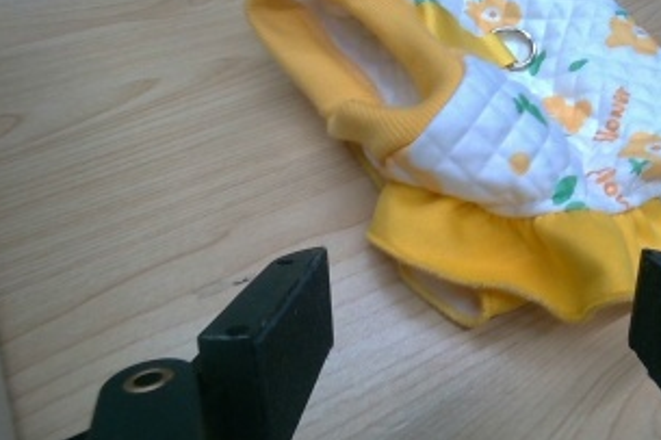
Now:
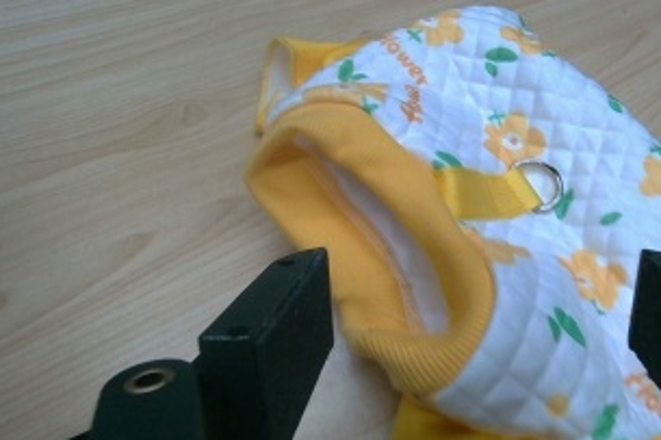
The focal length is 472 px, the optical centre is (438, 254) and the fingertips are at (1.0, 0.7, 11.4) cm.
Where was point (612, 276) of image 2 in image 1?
[578, 111]
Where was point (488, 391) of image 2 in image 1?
[456, 141]
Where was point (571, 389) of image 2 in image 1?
[532, 152]
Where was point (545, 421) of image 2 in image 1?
[508, 177]
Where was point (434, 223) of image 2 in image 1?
[413, 34]
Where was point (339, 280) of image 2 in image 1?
[326, 97]
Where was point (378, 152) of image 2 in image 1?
out of view
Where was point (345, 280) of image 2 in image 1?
[332, 96]
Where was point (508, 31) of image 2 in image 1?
out of view
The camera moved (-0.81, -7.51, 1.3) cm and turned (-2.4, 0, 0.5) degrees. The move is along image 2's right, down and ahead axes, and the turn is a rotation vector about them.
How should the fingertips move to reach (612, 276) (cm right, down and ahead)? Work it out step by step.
Match in image 1: (578, 111)
Lens distortion: small
Without the rotation = (578, 111) rotated by (2.4, 0, -0.5) degrees = (579, 88)
Disparity in y = 88 - 276 = -188 px
Pixels from centre = 88 - 254 = -166 px
Depth = (focal length * move down - pixels from centre * move ahead) / disparity = (472 * (-7.51) - (-166) * 1.3) / (-188) = (-3544.72 - (-215.8)) / (-188) = -3328.92 / (-188) = 17.7 cm
Right of the camera = (x - centre x) * depth / focal length = (612 - 438) * 17.7 / 472 = 6.5 cm
Down from the camera = (y - centre y) * depth / focal length = (276 - 254) * 17.7 / 472 = 0.8 cm
Offset = (right, down, depth) - fingertips = (6.5, 0.8, 17.7) - (1.0, 0.7, 11.4) = (5.5, 0.1, 6.3) cm
Between the fingers? no
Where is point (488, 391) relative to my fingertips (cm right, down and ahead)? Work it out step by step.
Match in image 1: (456, 141)
Lens distortion: small
Without the rotation = (456, 141) rotated by (2.4, 0, -0.5) degrees = (455, 120)
Disparity in y = 120 - 391 = -271 px
Pixels from centre = 120 - 254 = -134 px
Depth = (focal length * move down - pixels from centre * move ahead) / disparity = (472 * (-7.51) - (-134) * 1.3) / (-271) = (-3544.72 - (-174.2)) / (-271) = -3370.52 / (-271) = 12.4 cm
Right of the camera = (x - centre x) * depth / focal length = (488 - 438) * 12.4 / 472 = 1.3 cm
Down from the camera = (y - centre y) * depth / focal length = (391 - 254) * 12.4 / 472 = 3.6 cm
Offset = (right, down, depth) - fingertips = (1.3, 3.6, 12.4) - (1.0, 0.7, 11.4) = (0.3, 2.9, 1.0) cm
Between the fingers? no
